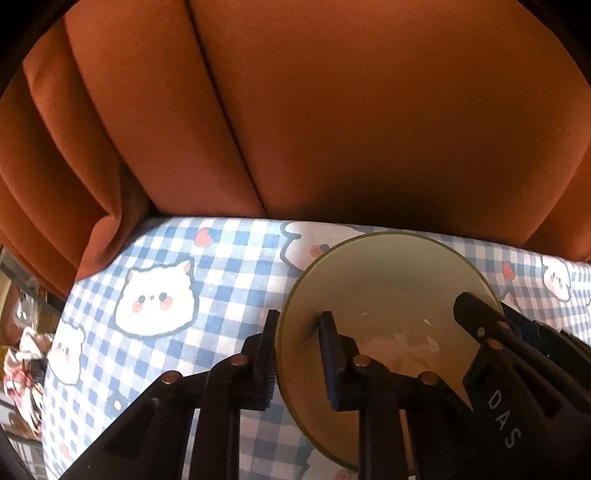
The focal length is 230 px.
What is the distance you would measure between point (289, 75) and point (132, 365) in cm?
25.8

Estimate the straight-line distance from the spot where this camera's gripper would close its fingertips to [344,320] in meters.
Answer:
0.029

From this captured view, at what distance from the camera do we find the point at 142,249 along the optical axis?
22.2 cm

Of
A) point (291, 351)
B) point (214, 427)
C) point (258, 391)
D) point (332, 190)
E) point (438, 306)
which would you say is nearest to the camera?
point (214, 427)

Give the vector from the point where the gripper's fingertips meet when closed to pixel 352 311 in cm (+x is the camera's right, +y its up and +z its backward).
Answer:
(3.4, 0.1, -0.5)

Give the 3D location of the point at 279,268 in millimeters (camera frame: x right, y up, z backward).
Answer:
(-16, -10, -201)

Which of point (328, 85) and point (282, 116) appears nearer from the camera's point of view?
point (328, 85)

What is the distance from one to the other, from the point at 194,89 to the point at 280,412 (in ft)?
0.742

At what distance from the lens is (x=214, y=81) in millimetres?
108

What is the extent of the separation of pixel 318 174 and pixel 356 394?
0.161 metres

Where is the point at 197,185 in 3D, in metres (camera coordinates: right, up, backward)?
(-0.092, 0.066, -0.188)

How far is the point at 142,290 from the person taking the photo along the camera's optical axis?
0.633 feet

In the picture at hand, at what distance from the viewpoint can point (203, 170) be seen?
0.560ft

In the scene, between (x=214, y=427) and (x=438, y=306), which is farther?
(x=438, y=306)

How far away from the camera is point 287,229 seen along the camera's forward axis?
0.223 m

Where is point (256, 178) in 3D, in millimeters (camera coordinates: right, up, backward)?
(-35, 69, -188)

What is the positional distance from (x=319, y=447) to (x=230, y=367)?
5.0cm

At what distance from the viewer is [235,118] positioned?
13.6 centimetres

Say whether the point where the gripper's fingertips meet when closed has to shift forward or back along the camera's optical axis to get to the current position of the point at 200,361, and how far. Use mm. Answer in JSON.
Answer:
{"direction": "forward", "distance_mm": 25}

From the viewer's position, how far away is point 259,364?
0.076 metres

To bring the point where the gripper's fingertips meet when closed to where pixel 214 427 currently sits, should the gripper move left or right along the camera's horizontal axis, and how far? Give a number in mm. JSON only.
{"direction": "left", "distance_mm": 21}

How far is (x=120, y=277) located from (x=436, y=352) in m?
0.308

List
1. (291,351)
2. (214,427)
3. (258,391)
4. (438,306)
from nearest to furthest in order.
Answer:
1. (214,427)
2. (258,391)
3. (291,351)
4. (438,306)

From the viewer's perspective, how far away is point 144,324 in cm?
17.2

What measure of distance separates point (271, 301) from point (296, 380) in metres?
0.093

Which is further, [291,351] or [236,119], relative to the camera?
[236,119]

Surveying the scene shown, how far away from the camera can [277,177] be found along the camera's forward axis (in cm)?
18.5
